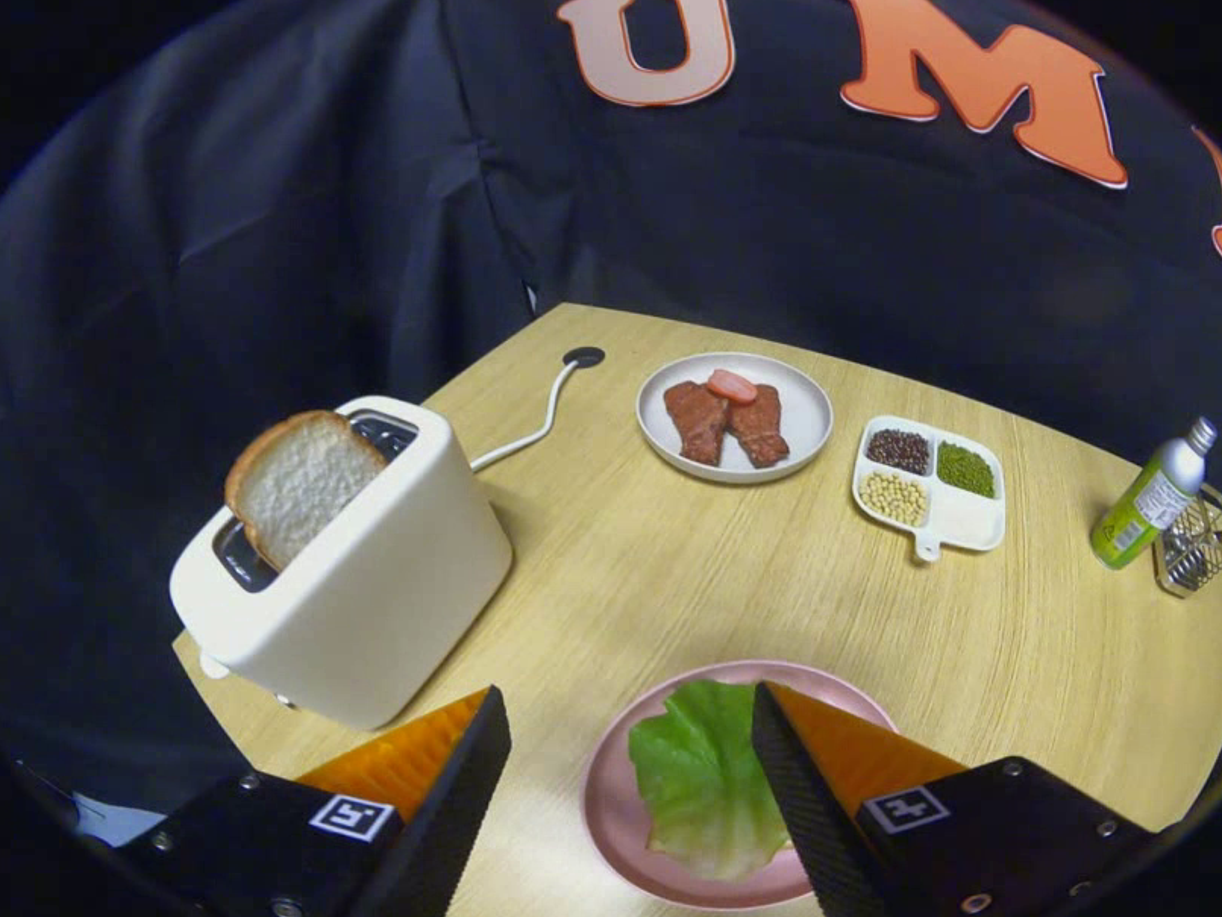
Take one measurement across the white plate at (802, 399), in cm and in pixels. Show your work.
Real size ≈ 20.3 cm
Edges: (639, 417), (833, 417)
Size in pixels = 833 − 639 = 194 px
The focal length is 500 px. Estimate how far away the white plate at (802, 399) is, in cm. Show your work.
Depth = focal length × real size / size in pixels = 500 × 20.3 / 194 = 52.3 cm
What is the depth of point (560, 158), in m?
0.703
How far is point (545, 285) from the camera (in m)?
0.951
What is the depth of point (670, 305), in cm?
84.2
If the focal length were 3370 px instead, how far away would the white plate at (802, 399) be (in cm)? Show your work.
Depth = focal length × real size / size in pixels = 3370 × 20.3 / 194 = 352.6 cm
